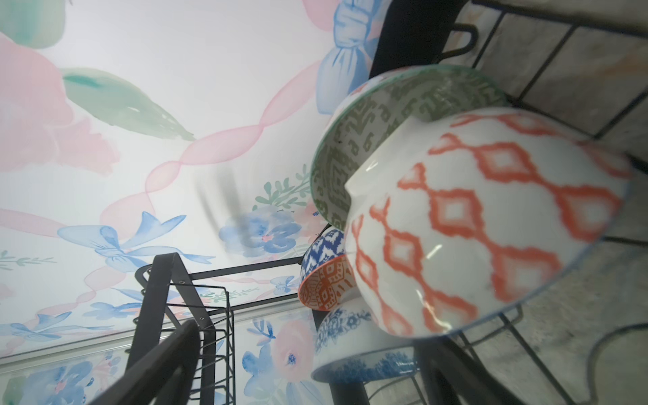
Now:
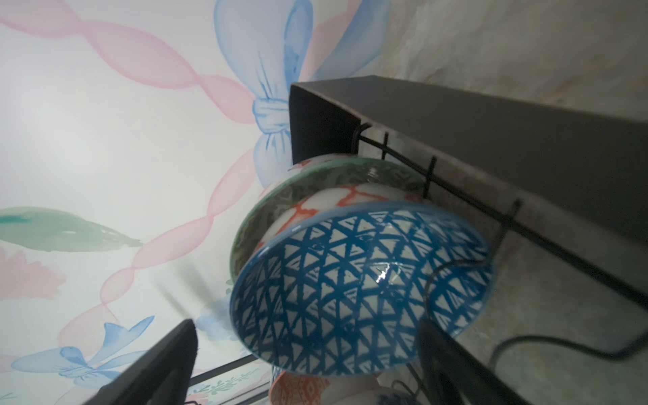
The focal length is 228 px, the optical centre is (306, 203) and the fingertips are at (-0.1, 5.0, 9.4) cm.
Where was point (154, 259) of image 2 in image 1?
[200, 158]
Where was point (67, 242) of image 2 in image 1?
[129, 120]
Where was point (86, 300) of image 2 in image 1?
[133, 184]
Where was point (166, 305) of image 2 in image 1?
[198, 207]
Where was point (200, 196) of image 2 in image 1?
[258, 102]
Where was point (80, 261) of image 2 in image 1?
[137, 142]
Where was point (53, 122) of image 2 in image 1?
out of view
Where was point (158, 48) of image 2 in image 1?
out of view
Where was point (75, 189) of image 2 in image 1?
[149, 65]
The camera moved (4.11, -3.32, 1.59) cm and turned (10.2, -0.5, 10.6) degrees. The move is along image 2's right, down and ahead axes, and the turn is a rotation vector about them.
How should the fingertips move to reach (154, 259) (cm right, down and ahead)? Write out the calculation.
In image 1: (200, 158)
Lens distortion: small
Without the rotation = (200, 158) rotated by (-10.2, 0.5, -10.6) degrees = (201, 219)
Disparity in x = 201 − 154 = 47 px
Pixels from centre = 201 − 306 = -105 px
Depth = (focal length × move right − pixels from centre × move ahead) / disparity = (228 × 4.11 − (-105) × 1.59) / 47 = (937.08 − (-166.95)) / 47 = 1104.03 / 47 = 23.5 cm
Right of the camera ≈ -15.7 cm
Down from the camera ≈ 5.4 cm
From the fingertips = (right, down, depth) − fingertips = (-15.7, 5.4, 23.5) − (-0.1, 5.0, 9.4) = (-15.6, 0.4, 14.1) cm
Between the fingers? no
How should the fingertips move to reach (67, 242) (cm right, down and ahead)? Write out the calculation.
In image 1: (129, 120)
Lens distortion: small
Without the rotation = (129, 120) rotated by (-10.2, 0.5, -10.6) degrees = (130, 196)
Disparity in x = 130 − 67 = 63 px
Pixels from centre = 130 − 306 = -176 px
Depth = (focal length × move right − pixels from centre × move ahead) / disparity = (228 × 4.11 − (-176) × 1.59) / 63 = (937.08 − (-279.84)) / 63 = 1216.92 / 63 = 19.3 cm
Right of the camera ≈ -20.3 cm
Down from the camera ≈ 3.1 cm
From the fingertips = (right, down, depth) − fingertips = (-20.3, 3.1, 19.3) − (-0.1, 5.0, 9.4) = (-20.2, -1.9, 9.9) cm
Between the fingers? no
